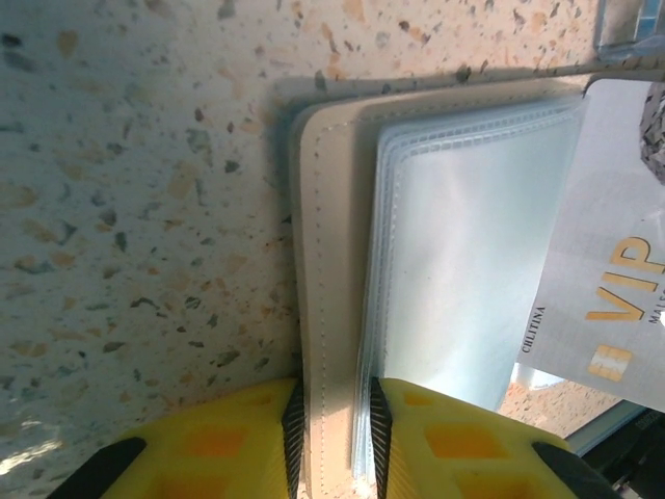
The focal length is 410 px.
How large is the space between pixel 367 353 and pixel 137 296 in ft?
0.15

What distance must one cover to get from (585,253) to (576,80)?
0.139 feet

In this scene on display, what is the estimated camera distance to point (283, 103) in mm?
61

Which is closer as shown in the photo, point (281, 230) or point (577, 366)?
point (281, 230)

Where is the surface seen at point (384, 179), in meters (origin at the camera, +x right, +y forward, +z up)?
(0.009, 0.066, 0.011)

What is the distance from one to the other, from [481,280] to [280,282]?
47mm

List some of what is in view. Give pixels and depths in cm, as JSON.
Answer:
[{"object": "beige cover", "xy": [327, 207], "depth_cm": 6.8}]

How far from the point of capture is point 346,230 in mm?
71

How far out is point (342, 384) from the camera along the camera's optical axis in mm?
89

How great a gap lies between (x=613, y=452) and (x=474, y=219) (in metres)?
0.33

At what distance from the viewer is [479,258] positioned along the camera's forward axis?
0.09 metres

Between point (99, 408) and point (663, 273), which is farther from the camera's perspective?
point (663, 273)

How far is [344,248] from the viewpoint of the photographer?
7.3 cm

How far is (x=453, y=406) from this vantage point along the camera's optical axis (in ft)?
0.24

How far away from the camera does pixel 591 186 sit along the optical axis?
9.7 cm

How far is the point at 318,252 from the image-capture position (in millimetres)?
71

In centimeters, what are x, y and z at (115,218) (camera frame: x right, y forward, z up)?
(-3.0, 5.6, 0.4)
